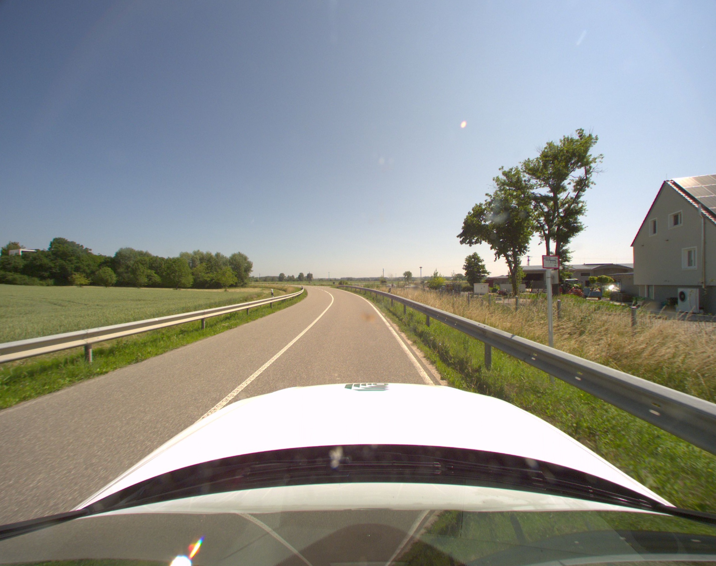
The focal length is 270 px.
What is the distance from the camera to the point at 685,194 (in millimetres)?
20271

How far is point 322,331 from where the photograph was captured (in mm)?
8637

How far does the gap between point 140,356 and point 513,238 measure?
4074 centimetres

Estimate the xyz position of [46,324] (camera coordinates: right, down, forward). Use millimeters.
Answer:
(-14902, 2016, 12604)

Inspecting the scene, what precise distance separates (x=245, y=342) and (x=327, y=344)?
2.43 metres

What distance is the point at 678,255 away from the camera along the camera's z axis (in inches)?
827

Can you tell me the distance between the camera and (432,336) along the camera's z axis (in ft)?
23.9

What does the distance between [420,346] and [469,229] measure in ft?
111

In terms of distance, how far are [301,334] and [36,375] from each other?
17.1 ft

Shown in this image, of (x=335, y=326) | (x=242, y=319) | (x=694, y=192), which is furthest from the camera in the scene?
(x=694, y=192)

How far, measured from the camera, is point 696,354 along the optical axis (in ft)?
14.1

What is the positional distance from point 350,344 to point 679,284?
29471 millimetres

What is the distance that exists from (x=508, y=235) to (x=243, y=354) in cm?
3890

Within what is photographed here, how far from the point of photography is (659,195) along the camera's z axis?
23144 mm

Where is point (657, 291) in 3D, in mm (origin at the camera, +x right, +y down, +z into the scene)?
(26630, 882, 24219)

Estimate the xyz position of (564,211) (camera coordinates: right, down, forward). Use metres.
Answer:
(22.38, -7.60, 29.71)

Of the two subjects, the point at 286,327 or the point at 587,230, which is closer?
the point at 286,327

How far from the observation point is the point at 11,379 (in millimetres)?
4197

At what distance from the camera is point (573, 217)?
28.2 meters

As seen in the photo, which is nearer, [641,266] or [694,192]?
[694,192]

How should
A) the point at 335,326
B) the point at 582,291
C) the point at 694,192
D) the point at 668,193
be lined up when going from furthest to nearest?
the point at 582,291 → the point at 668,193 → the point at 694,192 → the point at 335,326

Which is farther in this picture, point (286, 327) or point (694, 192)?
point (694, 192)

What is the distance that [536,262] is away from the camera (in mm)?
4122
